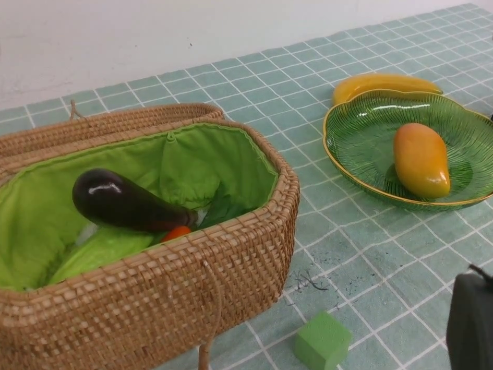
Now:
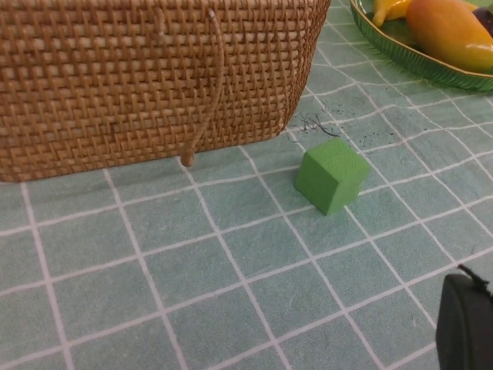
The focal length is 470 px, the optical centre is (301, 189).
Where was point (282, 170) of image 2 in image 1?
[283, 339]
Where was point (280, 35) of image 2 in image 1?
[261, 251]
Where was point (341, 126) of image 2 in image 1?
[329, 276]
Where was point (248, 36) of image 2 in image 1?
[236, 262]
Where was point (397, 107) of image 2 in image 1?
[375, 246]
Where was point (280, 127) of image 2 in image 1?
[277, 296]
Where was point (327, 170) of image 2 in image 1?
[316, 344]
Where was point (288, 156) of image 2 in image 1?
[286, 323]
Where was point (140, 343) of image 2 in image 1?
out of view
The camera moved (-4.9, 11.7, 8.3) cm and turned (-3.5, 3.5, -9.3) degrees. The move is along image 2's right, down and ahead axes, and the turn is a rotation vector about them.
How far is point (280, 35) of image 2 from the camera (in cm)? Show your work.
Match in image 1: (261, 251)
Lens distortion: small
Corrected for the turn = (261, 251) rotated by (3.5, -3.5, 9.3) degrees = (225, 213)
Parallax in y = 213 − 35 = 178 px
Pixels from centre = 213 − 189 = 24 px
Depth = (focal length × move down − pixels from centre × move ahead) ÷ parallax = (470 × 11.7 − 24 × 8.3) ÷ 178 = (5499 − 199.2) ÷ 178 = 5299.8 ÷ 178 = 29.8 cm
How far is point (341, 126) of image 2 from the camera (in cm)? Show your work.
Match in image 1: (329, 276)
Lens distortion: small
Corrected for the turn = (329, 276) rotated by (3.5, -3.5, 9.3) degrees = (288, 248)
Parallax in y = 248 − 126 = 122 px
Pixels from centre = 248 − 189 = 59 px
Depth = (focal length × move down − pixels from centre × move ahead) ÷ parallax = (470 × 11.7 − 59 × 8.3) ÷ 122 = (5499 − 489.7) ÷ 122 = 5009.3 ÷ 122 = 41.1 cm
